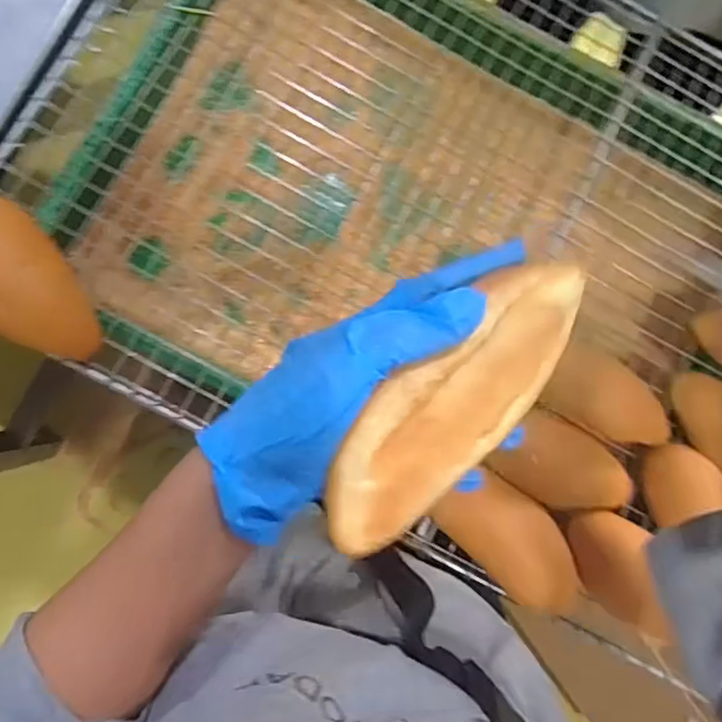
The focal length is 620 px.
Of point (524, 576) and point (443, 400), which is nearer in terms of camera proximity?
point (443, 400)

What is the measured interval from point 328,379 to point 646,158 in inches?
18.72

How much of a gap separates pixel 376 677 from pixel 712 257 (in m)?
0.49

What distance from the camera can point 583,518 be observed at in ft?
1.66

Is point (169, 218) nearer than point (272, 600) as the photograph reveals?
No

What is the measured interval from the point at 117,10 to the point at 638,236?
19.81 inches

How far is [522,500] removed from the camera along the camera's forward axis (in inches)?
18.73

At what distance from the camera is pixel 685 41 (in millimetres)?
583

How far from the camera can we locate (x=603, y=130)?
569mm

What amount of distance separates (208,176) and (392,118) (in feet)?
0.61

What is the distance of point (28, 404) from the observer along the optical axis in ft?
3.43

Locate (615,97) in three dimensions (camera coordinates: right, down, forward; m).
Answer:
(0.232, -0.243, 0.568)

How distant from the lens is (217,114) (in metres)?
0.57

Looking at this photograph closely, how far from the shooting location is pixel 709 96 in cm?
58.3

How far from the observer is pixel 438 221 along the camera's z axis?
558 mm

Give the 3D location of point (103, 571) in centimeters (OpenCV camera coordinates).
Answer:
(-11.6, 9.4, 27.8)

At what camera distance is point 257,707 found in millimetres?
230

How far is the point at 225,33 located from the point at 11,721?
0.58 meters

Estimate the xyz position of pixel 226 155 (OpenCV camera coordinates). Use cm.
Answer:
(-12.8, -19.5, 57.0)

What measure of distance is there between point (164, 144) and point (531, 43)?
35.1 cm

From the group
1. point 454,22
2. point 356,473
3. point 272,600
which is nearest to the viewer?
point 356,473

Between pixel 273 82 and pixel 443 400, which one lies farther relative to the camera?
pixel 273 82

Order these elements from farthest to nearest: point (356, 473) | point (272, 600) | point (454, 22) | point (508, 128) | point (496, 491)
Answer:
point (508, 128) > point (454, 22) > point (496, 491) > point (272, 600) > point (356, 473)
